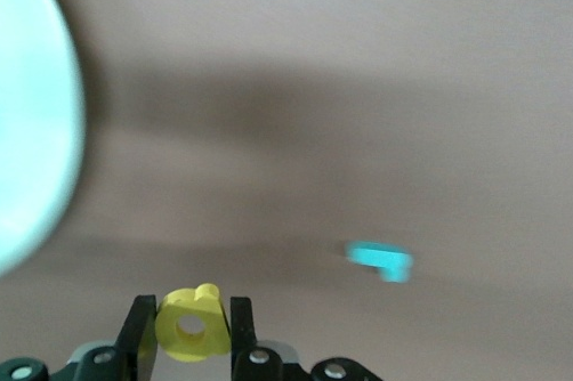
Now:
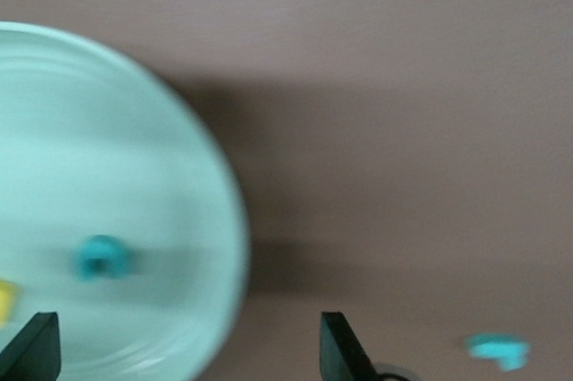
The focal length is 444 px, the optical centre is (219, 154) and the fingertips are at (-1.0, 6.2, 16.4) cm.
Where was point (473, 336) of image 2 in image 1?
[357, 242]
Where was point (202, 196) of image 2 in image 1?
[43, 56]
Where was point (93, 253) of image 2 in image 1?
out of view
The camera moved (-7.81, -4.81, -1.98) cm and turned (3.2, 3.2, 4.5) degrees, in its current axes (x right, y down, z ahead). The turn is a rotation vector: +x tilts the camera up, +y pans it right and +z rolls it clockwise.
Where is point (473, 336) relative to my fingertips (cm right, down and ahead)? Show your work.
In image 1: (357, 242)
Lens distortion: small
Corrected for the turn = (357, 242) rotated by (-3.2, -3.2, -4.5) degrees = (339, 256)
Shift in x = 339 - 473 = -134 px
Pixels from centre = 339 - 219 = 120 px
Depth = (focal length * move right - pixels from centre * move ahead) / shift = (444 * (-7.81) - 120 * (-1.98)) / (-134) = (-3467.64 - (-237.6)) / (-134) = -3230.04 / (-134) = 24.1 cm
Right of the camera ~ 14.0 cm
Down from the camera ~ 10.0 cm
From the fingertips = (right, down, depth) - fingertips = (14.0, 10.0, 24.1) - (-1.0, 6.2, 16.4) = (15.0, 3.8, 7.7) cm
Between the fingers? no
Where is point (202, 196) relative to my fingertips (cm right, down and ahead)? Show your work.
In image 1: (43, 56)
Lens distortion: small
Corrected for the turn = (43, 56) rotated by (-3.2, -3.2, -4.5) degrees = (9, 95)
Shift in x = 9 - 202 = -193 px
Pixels from centre = 9 - 219 = -210 px
Depth = (focal length * move right - pixels from centre * move ahead) / shift = (444 * (-7.81) - (-210) * (-1.98)) / (-193) = (-3467.64 - 415.8) / (-193) = -3883.44 / (-193) = 20.1 cm
Right of the camera = (x - centre x) * depth / focal length = (202 - 219) * 20.1 / 444 = -0.8 cm
Down from the camera = (y - centre y) * depth / focal length = (196 - 154) * 20.1 / 444 = 1.9 cm
From the fingertips = (right, down, depth) - fingertips = (-0.8, 1.9, 20.1) - (-1.0, 6.2, 16.4) = (0.2, -4.3, 3.7) cm
Between the fingers? no
